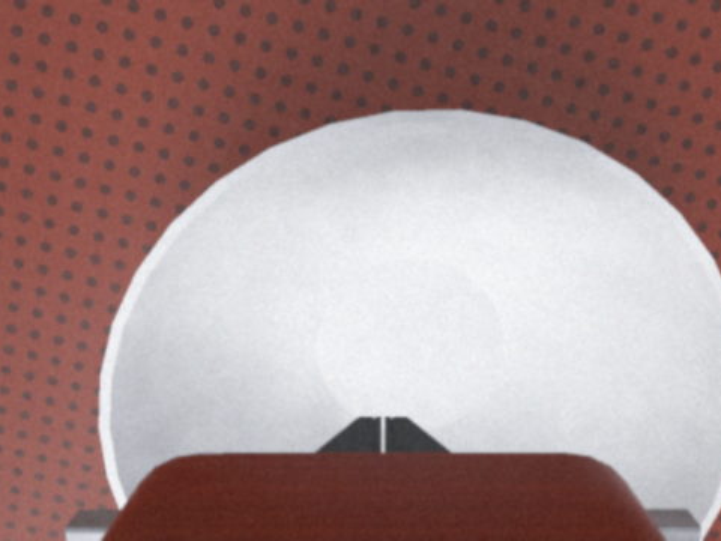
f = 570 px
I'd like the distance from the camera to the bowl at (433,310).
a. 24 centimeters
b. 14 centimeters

a.

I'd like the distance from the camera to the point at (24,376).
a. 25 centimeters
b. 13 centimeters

a.

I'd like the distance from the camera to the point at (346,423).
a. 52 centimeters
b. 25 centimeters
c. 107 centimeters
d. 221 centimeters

b.

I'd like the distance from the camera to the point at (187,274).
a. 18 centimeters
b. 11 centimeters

a.

